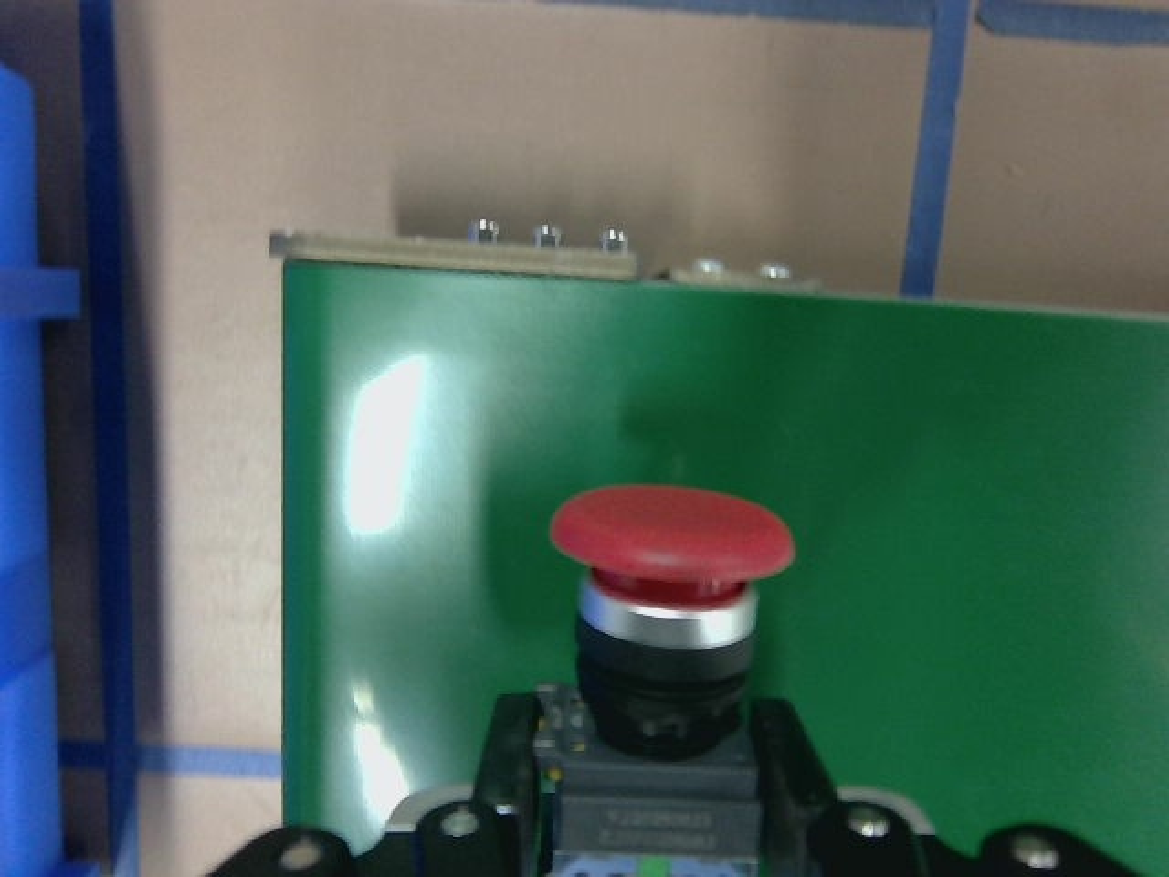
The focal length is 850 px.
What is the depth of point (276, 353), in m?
0.253
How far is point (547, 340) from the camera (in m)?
0.184
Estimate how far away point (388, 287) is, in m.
0.182
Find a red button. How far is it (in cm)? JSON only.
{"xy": [660, 543], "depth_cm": 13.1}
